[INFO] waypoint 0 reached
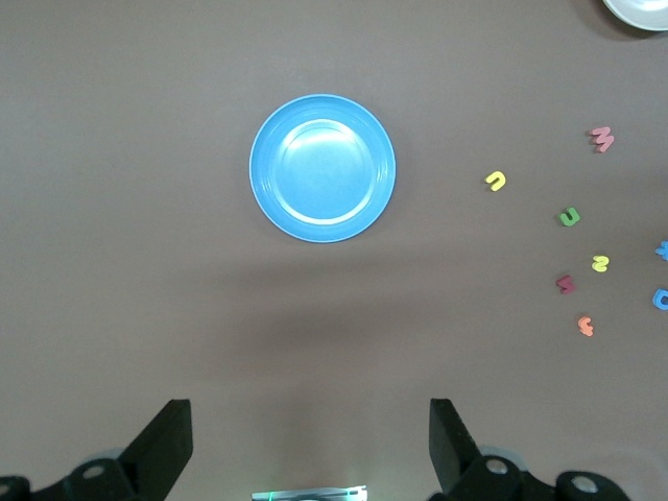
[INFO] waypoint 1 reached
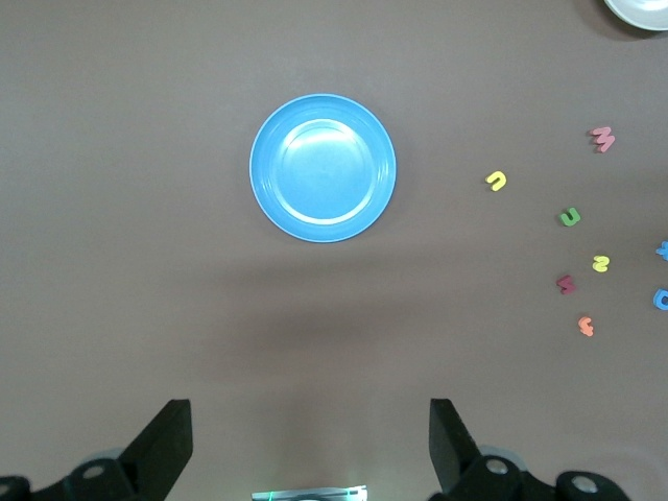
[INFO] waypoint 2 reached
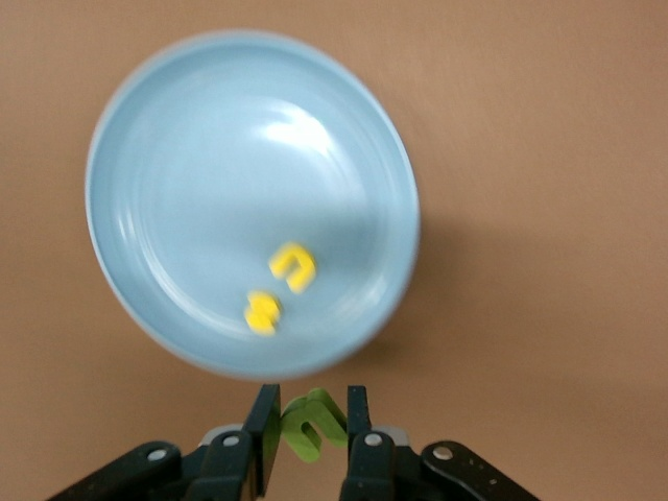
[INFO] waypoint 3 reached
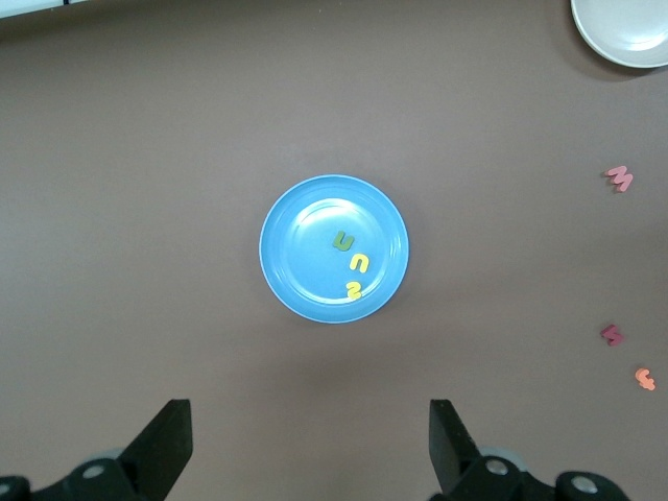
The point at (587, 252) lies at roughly 557 millimetres from the camera.
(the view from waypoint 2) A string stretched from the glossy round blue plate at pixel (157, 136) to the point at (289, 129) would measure 80 millimetres.
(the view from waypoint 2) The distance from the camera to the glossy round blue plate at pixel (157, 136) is 240 millimetres.
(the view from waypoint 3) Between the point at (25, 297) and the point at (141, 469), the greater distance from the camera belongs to the point at (25, 297).
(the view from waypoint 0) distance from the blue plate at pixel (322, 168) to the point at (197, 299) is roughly 269 millimetres
